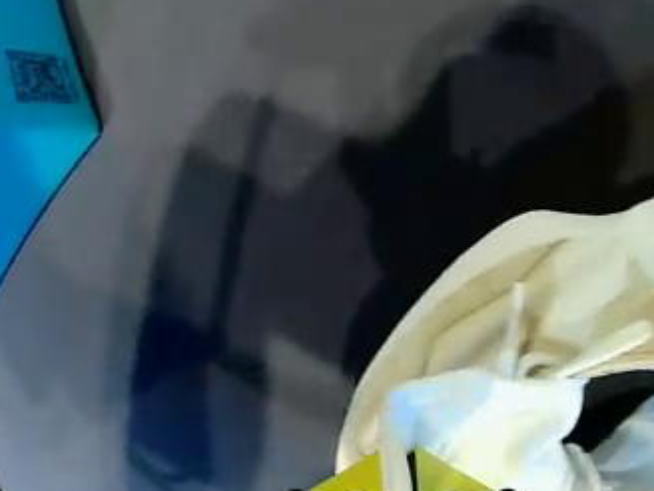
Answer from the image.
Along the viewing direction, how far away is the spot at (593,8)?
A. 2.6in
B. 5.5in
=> B. 5.5in
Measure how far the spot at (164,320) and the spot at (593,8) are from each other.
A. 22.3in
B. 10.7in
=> B. 10.7in
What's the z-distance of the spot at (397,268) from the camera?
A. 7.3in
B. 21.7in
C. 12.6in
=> A. 7.3in
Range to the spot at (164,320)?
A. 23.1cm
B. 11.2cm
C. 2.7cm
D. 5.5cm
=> A. 23.1cm
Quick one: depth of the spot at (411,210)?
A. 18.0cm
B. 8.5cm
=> A. 18.0cm
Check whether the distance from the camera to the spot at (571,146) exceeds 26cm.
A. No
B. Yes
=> A. No
